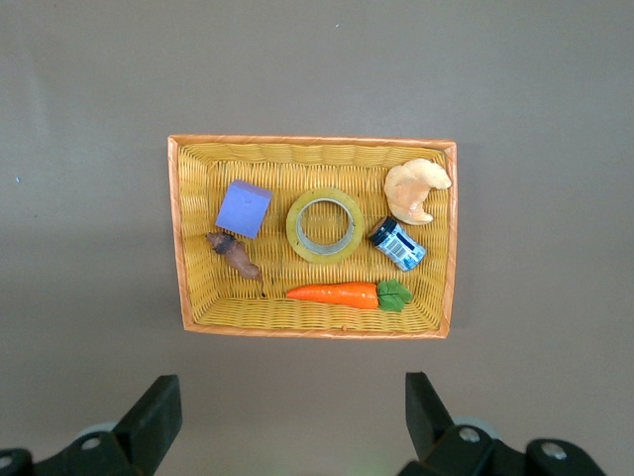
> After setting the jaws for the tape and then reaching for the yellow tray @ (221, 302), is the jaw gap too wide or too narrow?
too narrow
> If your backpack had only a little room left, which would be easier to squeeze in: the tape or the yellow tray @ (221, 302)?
the tape
